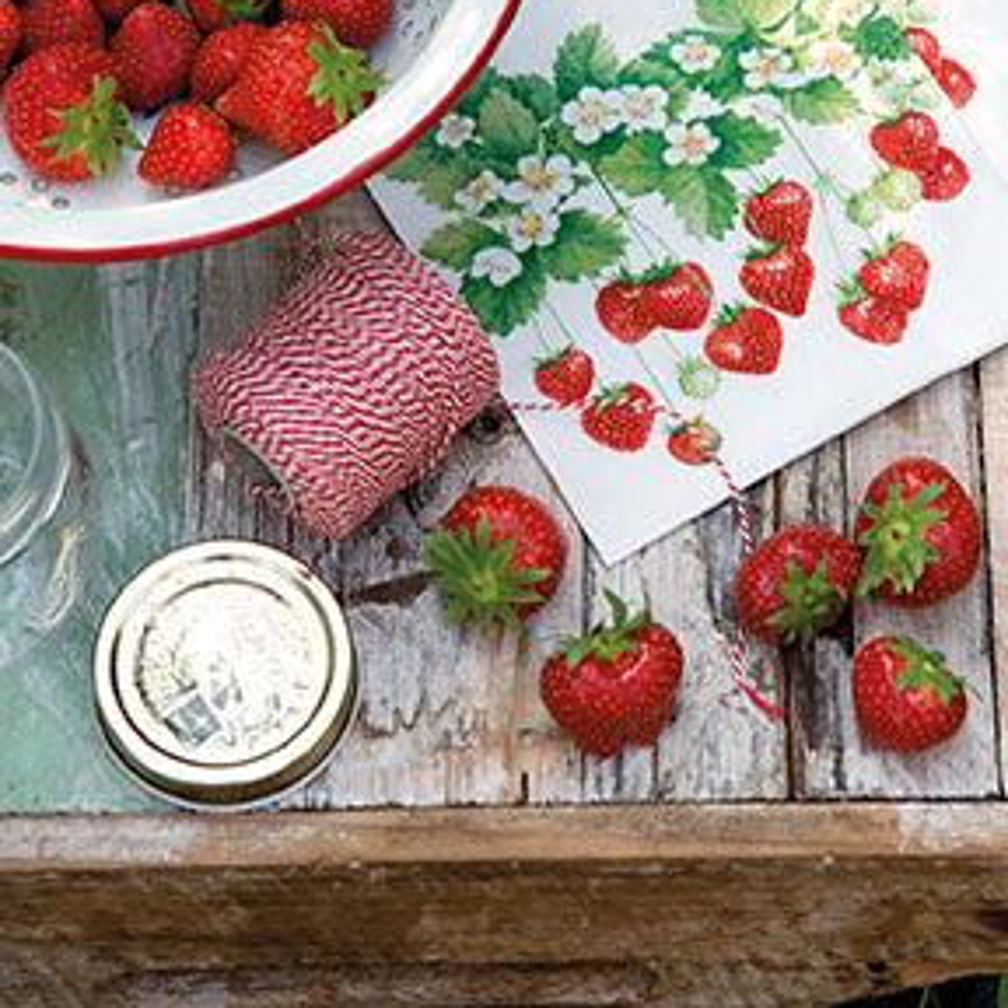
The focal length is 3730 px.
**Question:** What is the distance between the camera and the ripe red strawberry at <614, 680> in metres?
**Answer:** 1.001

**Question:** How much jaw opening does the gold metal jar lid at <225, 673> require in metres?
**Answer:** 0.074

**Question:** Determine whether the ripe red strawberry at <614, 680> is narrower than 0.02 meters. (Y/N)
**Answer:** N

